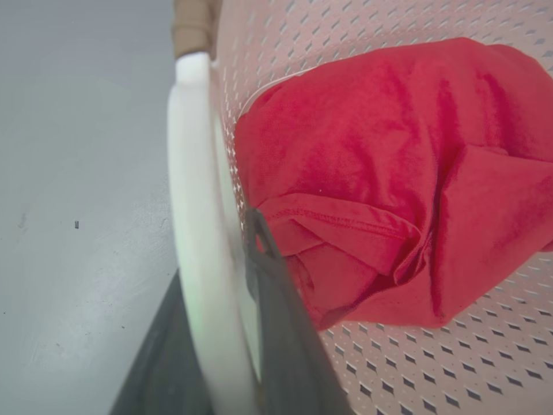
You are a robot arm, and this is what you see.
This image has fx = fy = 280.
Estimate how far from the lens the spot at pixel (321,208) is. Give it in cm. Around 21.9 cm.
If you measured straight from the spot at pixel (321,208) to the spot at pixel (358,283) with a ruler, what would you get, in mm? I get 65 mm.
